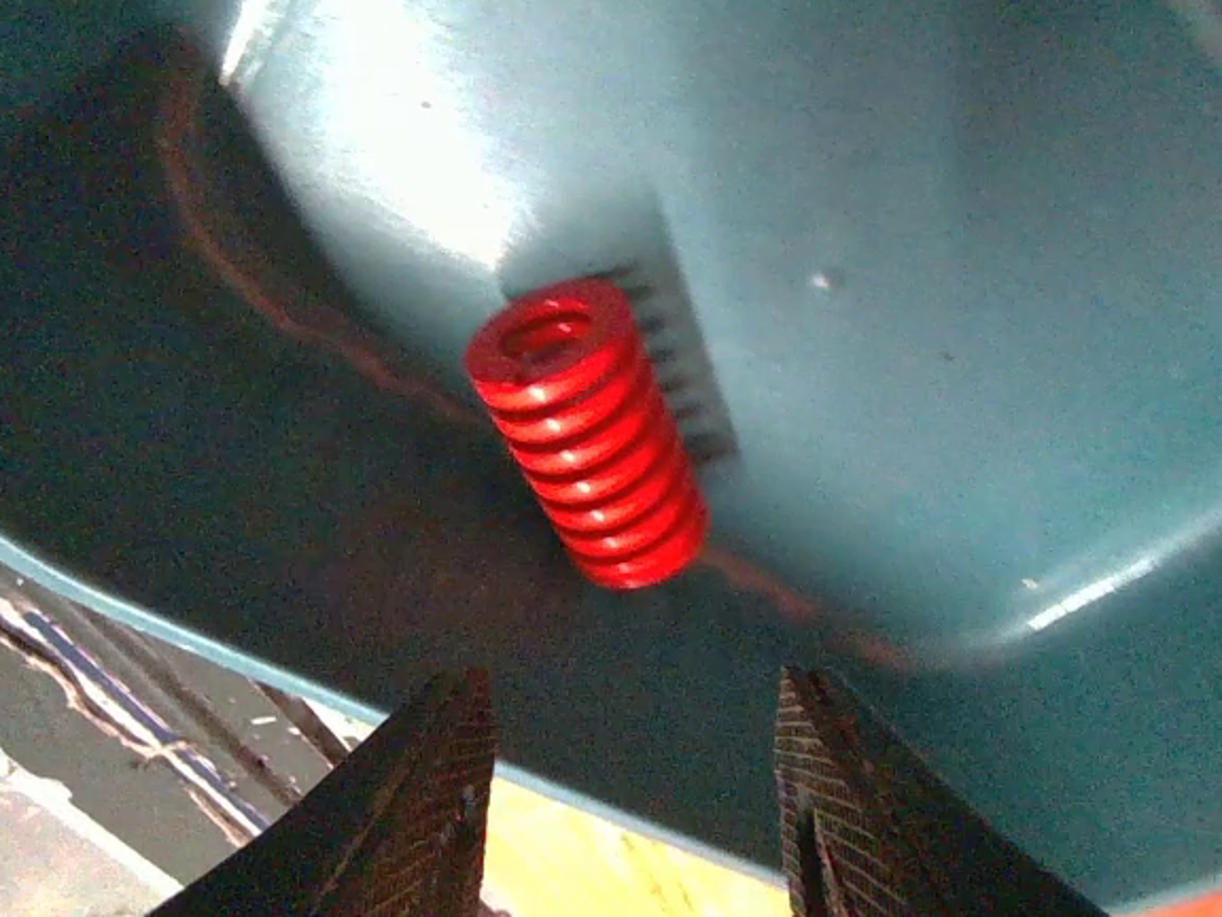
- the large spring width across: 2.7 cm
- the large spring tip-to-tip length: 5.8 cm
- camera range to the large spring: 13.0 cm
